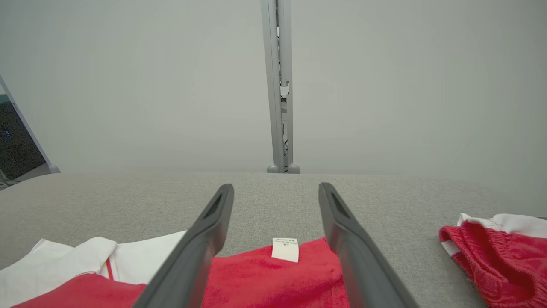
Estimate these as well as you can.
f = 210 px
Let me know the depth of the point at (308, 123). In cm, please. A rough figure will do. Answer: Approx. 65 cm.
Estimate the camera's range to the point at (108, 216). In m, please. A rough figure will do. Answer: Approx. 0.31 m.
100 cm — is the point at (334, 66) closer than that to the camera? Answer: Yes.
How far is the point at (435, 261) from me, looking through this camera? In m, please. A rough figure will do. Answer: Approx. 0.22 m.
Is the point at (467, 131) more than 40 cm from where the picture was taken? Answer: Yes.
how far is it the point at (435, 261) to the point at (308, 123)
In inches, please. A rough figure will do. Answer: Approx. 20 in.
